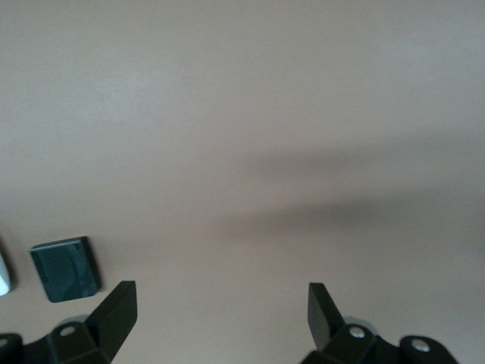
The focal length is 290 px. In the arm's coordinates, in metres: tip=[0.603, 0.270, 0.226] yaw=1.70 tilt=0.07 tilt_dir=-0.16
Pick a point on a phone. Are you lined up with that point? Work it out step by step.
Phone: at (66, 268)
Where the gripper would land: (237, 197)
Error right in the image ≈ -0.235 m
Error up in the image ≈ -0.094 m
Image right, in the arm's axes = (cos(yaw), sin(yaw)) = (cos(1.70), sin(1.70)) = (-0.129, 0.992)
Image up, in the arm's axes = (-sin(yaw), cos(yaw)) = (-0.992, -0.129)
Move = error right × image right + error up × image up = -0.235 × (-0.129, 0.992) + (-0.094) × (-0.992, -0.129) = (0.124, -0.221) m
New position = tip + move = (0.603, 0.270) + (0.124, -0.221) = (0.727, 0.049) m
Distance to move = √(0.124² + (-0.221)²) = 0.253 m
Lined up (within 0.02 m)? 0.253 ≥ 0.02, so no
